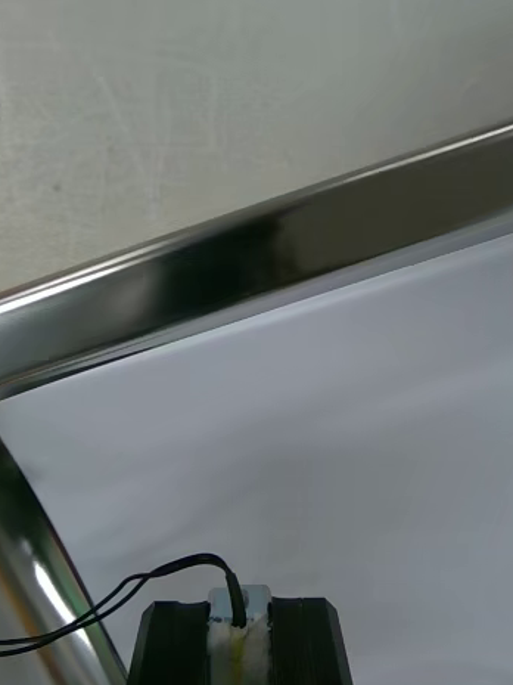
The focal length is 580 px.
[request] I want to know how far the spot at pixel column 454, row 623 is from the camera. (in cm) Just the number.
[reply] 14.0
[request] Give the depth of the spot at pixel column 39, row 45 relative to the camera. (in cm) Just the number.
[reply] 9.7
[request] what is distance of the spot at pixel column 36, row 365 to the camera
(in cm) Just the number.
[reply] 8.3
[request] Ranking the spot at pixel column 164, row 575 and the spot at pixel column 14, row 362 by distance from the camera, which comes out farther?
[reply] spot at pixel column 164, row 575
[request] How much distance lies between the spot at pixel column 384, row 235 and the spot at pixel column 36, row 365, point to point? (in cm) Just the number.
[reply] 5.3
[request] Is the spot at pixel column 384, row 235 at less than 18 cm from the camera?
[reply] yes
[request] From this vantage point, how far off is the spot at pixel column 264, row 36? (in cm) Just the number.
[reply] 10.0
